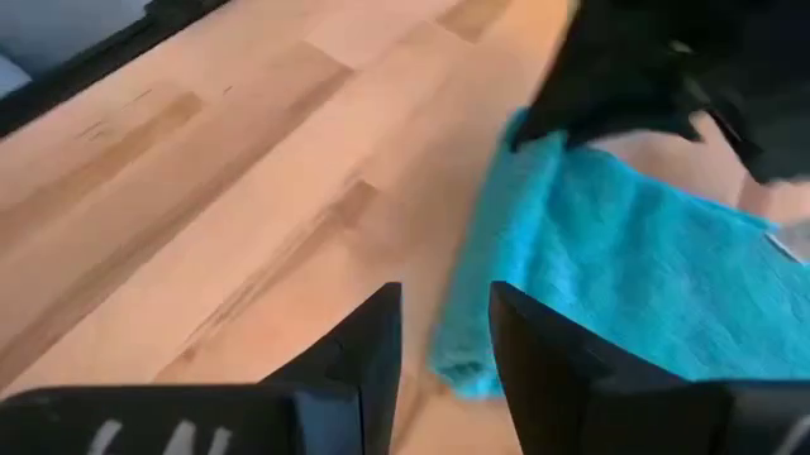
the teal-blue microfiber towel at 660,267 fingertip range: 14 cm
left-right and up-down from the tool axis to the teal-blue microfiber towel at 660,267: right: 11 cm, then down: 3 cm
